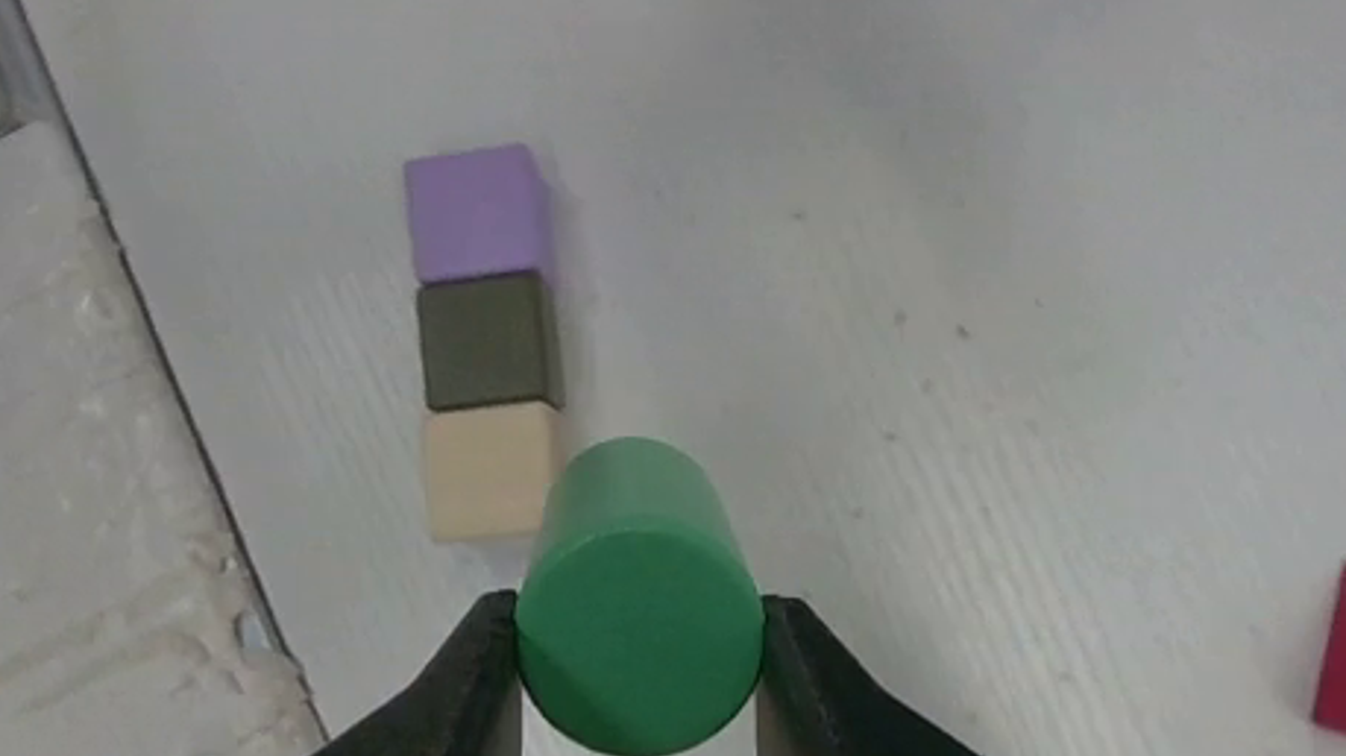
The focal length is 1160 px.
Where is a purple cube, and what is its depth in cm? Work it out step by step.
Pixel: (476, 209)
Edges: (410, 218), (550, 207)
Size in the image = √((550 − 410)² + (218 − 207)²) = 140 px
Actual size ≈ 3.2 cm
Distance = focal length × actual size / size in the image = 1160 × 3.2 / 140 = 26.5 cm
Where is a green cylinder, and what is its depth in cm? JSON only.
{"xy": [637, 599], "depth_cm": 13.6}
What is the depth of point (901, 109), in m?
0.292
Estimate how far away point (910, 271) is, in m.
0.288
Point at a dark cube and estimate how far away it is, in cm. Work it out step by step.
Pixel: (488, 341)
Edges: (420, 348), (557, 337)
Size in the image = √((557 − 420)² + (348 − 337)²) = 137 px
Actual size ≈ 3.1 cm
Distance = focal length × actual size / size in the image = 1160 × 3.1 / 137 = 26.2 cm
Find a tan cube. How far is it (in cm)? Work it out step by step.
Pixel: (488, 470)
Edges: (491, 408), (491, 540)
Size in the image = 540 − 408 = 132 px
Actual size ≈ 3.0 cm
Distance = focal length × actual size / size in the image = 1160 × 3.0 / 132 = 26.4 cm
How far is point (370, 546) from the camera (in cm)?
28.7
